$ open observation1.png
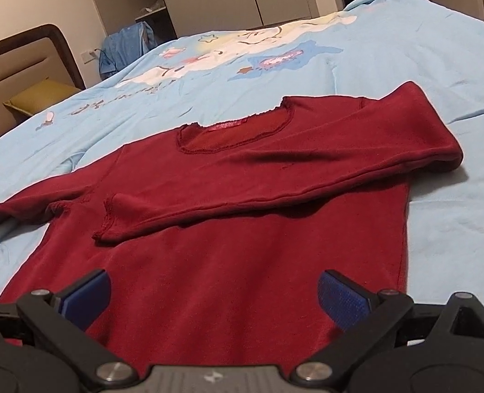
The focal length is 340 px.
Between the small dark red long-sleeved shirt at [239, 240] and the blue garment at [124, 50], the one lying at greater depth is the blue garment.
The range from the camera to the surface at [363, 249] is 8.2 in.
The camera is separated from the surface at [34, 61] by 69.5 in.
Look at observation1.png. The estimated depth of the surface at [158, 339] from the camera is 7.4 in.
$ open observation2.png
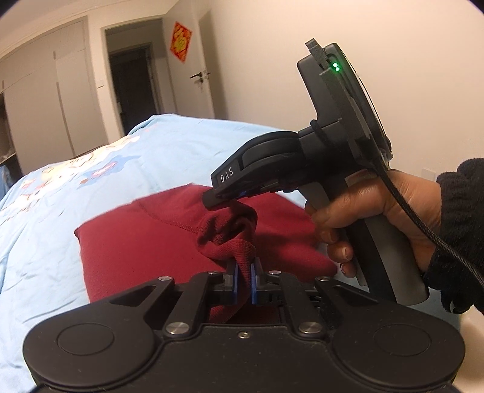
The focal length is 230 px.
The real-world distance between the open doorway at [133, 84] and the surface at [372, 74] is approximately 155.4 in.
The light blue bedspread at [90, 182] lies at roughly 25.1 in from the camera.
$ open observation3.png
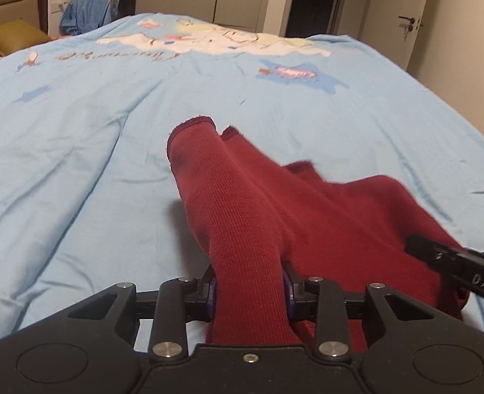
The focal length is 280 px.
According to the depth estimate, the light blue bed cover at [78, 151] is 11.7 in from the camera.
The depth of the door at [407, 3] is 61.5 in.
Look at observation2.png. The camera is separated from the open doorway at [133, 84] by 132.5 in.
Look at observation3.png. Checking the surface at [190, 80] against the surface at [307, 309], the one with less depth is the surface at [307, 309].
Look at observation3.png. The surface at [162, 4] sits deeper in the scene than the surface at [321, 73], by 54.5 in.
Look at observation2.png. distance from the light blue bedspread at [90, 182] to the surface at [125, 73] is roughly 151.7 in
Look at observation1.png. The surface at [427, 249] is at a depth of 7.8 in.
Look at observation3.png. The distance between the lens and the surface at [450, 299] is 6.4 in.
